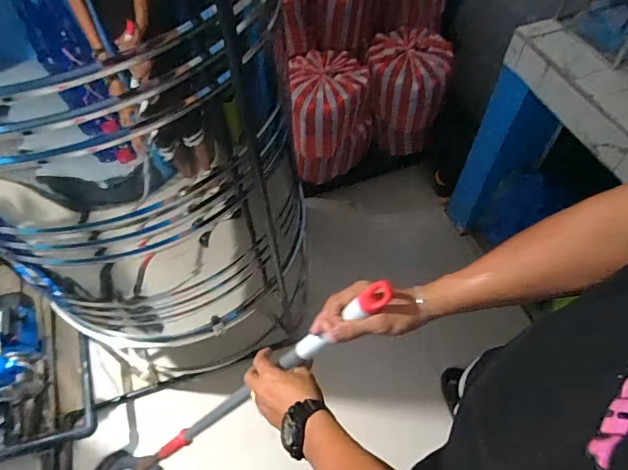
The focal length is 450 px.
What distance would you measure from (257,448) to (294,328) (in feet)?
1.335

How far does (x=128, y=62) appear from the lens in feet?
1.798

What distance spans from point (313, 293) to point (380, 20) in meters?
1.106

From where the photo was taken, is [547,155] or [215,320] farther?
[547,155]

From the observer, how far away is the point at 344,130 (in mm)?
1621

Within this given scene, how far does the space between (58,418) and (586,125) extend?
1689 mm

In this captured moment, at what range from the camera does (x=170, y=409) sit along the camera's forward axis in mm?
1463

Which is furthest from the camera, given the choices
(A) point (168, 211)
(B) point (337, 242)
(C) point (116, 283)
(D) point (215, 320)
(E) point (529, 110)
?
(B) point (337, 242)

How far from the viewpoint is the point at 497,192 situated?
1.538m

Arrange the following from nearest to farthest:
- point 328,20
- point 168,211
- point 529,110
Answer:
1. point 168,211
2. point 529,110
3. point 328,20

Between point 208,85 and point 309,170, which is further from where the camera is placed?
point 309,170

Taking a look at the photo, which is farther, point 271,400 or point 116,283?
point 116,283

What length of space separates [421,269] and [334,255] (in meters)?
0.372

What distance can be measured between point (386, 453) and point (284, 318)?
0.542 metres

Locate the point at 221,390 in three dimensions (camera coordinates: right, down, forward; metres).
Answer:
(-0.310, 0.521, 1.497)

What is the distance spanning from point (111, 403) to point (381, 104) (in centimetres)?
137.1

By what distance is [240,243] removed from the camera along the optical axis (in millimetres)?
1002

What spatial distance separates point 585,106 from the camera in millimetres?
1025

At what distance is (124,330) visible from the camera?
1109 millimetres

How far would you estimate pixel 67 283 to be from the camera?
99.7 centimetres

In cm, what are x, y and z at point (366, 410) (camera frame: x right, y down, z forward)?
(17.4, 58.0, 147.3)

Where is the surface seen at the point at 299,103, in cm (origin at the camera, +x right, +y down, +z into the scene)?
(-4.7, -44.4, 150.4)

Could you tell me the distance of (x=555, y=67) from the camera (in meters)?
1.102
